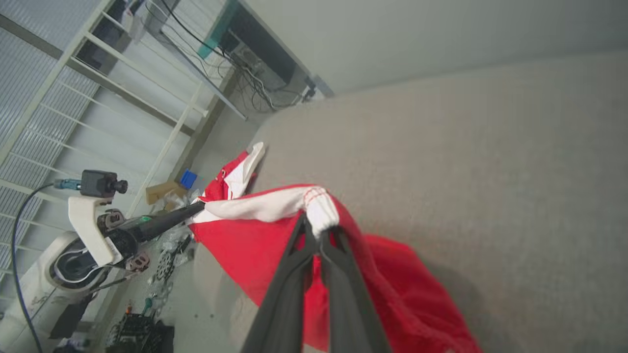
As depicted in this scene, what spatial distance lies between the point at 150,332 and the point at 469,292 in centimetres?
147.0

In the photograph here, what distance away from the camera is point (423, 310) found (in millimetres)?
205

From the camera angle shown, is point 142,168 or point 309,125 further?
point 142,168

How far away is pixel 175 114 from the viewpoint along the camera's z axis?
1.95 meters

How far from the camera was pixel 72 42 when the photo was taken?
1392mm

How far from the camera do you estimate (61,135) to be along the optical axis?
1.49 m

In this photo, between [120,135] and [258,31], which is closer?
[258,31]

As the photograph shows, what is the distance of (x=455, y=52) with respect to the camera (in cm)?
52.5

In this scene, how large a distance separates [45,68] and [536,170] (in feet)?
7.48

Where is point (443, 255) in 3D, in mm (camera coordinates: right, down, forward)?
(126, 57, 234)

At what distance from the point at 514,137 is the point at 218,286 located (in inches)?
21.59

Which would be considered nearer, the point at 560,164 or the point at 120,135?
the point at 560,164

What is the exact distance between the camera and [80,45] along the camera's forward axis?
1.44 meters

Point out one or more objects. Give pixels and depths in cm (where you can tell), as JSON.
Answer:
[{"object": "white railing", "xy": [123, 88], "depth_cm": 168.0}, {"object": "garment", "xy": [274, 255]}]

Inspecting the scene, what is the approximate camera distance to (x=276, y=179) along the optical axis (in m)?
0.50

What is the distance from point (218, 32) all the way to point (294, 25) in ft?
2.07

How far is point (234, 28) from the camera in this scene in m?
1.17

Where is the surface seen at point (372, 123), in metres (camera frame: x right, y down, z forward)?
(0.094, -0.117, 0.387)
